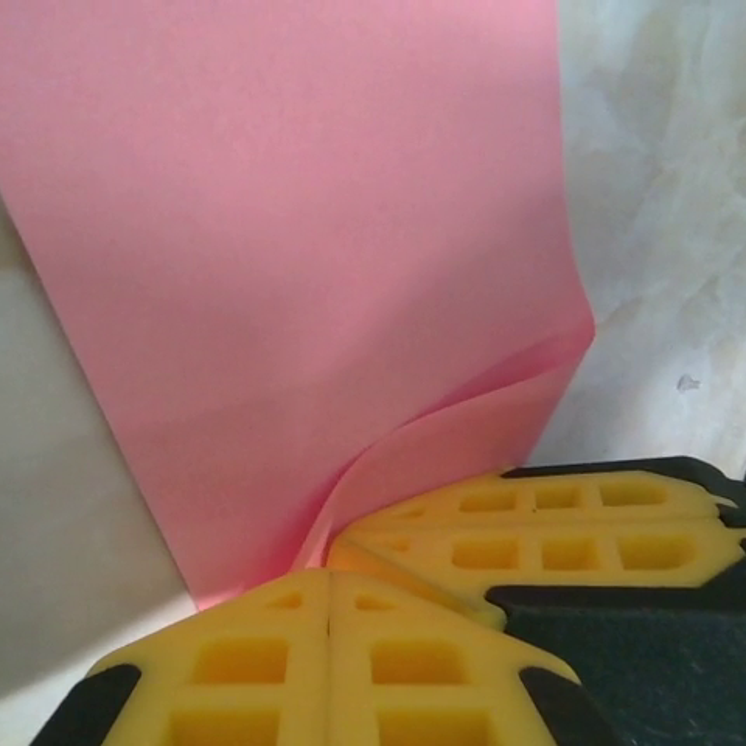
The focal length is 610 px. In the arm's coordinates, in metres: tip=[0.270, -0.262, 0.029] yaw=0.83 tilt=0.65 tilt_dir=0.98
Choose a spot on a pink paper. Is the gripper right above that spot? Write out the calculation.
Pink paper: pixel (289, 210)
Spot straight below the gripper: (278, 552)
Error right in the picture ≈ 0.004 m
Error up in the picture ≈ 0.056 m
Picture right, in the arm's axes = (cos(yaw), sin(yaw)) = (cos(0.83), sin(0.83)) = (0.675, 0.738)
Picture up, in the arm's axes = (-sin(yaw), cos(yaw)) = (-0.738, 0.675)
Move = error right · picture right + error up · picture up = 0.004 · (0.675, 0.738) + 0.056 · (-0.738, 0.675) = (-0.039, 0.041) m
Target = tip + move = (0.270, -0.262) + (-0.039, 0.041) = (0.231, -0.221) m
Length of the move = √((-0.039)² + 0.041²) = 0.057 m
Lined up (within 0.02 m)? 0.057 ≥ 0.02, so no
